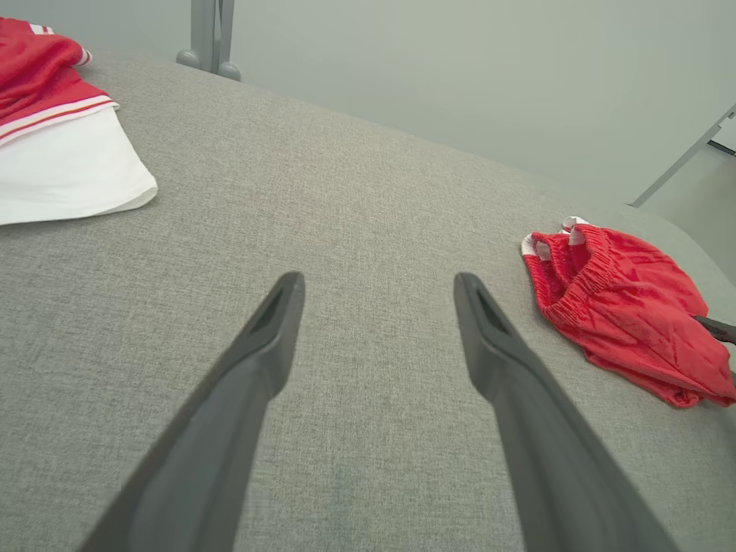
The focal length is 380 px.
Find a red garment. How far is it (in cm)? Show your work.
Pixel: (620, 300)
Edges: (555, 234), (725, 405)
Size in pixels = sqrt((725 - 555)**2 + (405 - 234)**2) = 241 px
Physical size ~ 17.9 cm
Distance from the camera = focal length * physical size / size in pixels = 380 * 17.9 / 241 = 28.2 cm
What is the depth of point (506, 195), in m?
0.403
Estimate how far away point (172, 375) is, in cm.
18.0
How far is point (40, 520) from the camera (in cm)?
14.0
